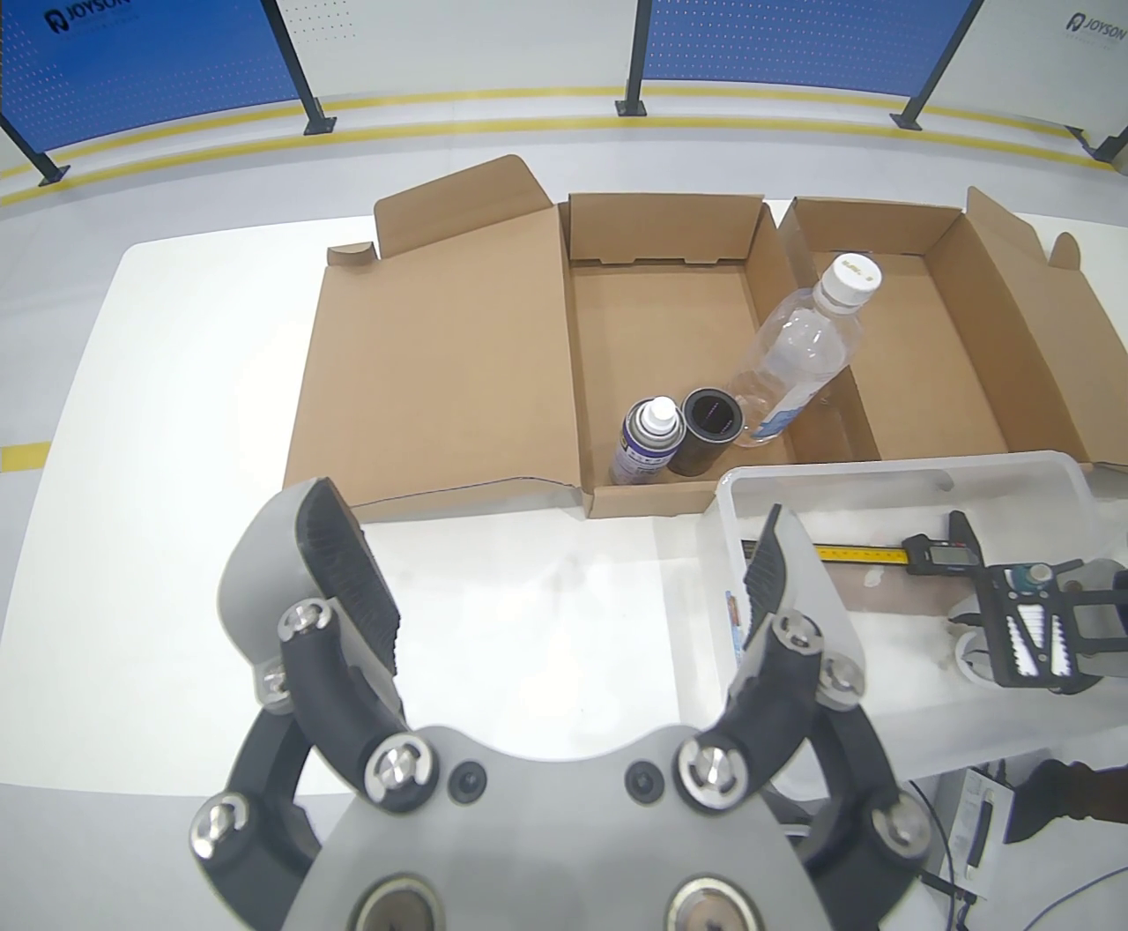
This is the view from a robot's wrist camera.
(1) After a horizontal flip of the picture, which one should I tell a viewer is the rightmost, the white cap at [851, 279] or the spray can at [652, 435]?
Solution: the spray can
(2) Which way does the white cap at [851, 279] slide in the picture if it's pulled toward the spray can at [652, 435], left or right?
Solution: left
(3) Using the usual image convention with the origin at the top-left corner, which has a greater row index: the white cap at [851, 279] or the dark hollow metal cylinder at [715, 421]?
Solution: the dark hollow metal cylinder
